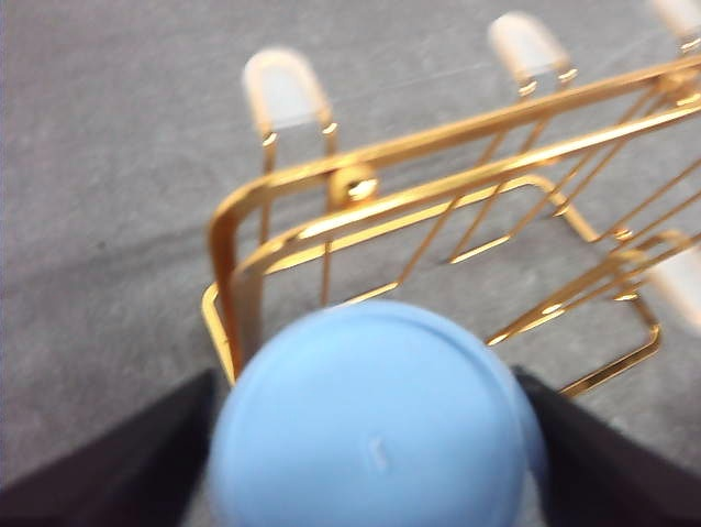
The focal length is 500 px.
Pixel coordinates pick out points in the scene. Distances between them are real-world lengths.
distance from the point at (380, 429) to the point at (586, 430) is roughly 3.8 centimetres
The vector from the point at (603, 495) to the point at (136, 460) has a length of 7.7 centimetres.
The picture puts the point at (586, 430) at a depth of 9.2 centimetres.
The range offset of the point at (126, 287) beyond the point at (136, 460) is 17.2 centimetres.
